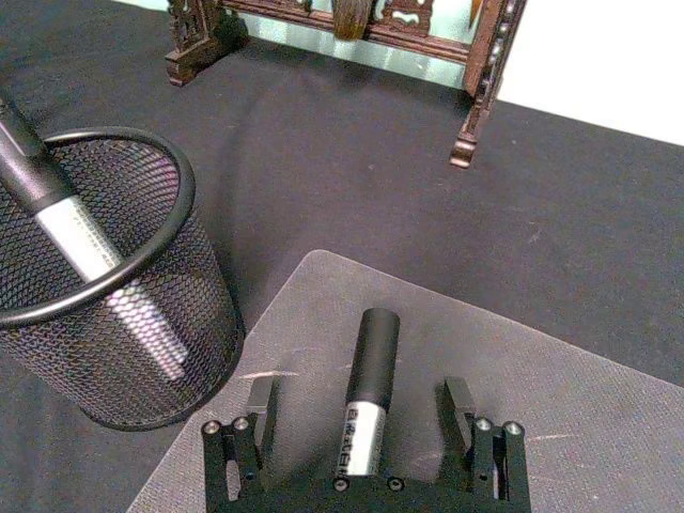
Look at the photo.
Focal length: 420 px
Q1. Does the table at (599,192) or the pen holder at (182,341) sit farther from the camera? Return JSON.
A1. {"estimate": "table"}

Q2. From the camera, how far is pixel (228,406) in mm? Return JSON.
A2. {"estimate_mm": 190}

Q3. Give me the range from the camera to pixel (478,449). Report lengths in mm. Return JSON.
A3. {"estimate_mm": 132}

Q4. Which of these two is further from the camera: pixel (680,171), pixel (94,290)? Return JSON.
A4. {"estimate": "pixel (680,171)"}

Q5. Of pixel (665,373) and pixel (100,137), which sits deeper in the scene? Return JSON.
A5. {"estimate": "pixel (665,373)"}

